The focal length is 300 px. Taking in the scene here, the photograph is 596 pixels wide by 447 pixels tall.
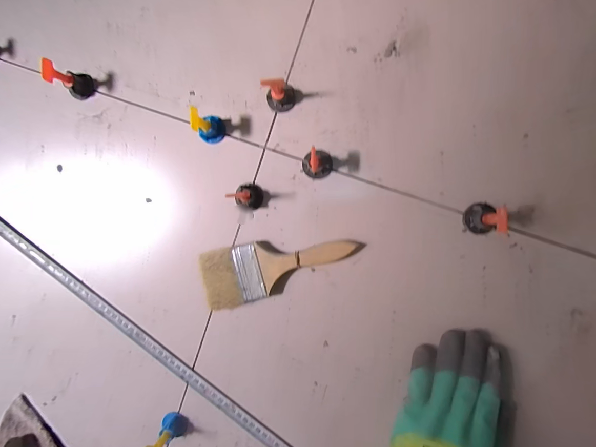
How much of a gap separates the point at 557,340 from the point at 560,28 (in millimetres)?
329

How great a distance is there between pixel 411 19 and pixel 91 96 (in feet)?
1.28

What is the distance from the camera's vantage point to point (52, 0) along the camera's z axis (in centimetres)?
36.8

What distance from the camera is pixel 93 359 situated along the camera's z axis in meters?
0.40

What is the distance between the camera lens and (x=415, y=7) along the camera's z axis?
326mm

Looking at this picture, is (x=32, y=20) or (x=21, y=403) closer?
(x=32, y=20)

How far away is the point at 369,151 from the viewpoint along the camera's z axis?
34.3 centimetres

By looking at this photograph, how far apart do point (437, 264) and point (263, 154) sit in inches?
9.38

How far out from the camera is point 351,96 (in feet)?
1.12

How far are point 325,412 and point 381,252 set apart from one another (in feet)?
0.68

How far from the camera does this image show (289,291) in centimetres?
36.6

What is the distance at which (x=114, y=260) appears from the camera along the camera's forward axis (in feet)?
1.34

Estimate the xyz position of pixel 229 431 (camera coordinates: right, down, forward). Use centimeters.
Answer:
(-8.7, 26.5, 38.2)

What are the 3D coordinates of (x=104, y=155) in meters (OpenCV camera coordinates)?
(-0.247, -0.087, 0.383)

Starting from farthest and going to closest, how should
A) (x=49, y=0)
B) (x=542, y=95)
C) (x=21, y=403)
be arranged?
1. (x=21, y=403)
2. (x=49, y=0)
3. (x=542, y=95)

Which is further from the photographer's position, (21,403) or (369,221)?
(21,403)

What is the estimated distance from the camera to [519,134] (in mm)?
322

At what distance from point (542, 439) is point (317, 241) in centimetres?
32.5

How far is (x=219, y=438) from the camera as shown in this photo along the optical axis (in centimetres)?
38.4

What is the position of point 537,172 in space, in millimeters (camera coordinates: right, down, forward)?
(258, -55, 323)

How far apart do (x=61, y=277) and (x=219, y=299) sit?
219 mm

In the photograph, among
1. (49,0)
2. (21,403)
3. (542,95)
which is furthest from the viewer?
(21,403)

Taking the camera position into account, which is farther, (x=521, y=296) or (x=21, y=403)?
(x=21, y=403)
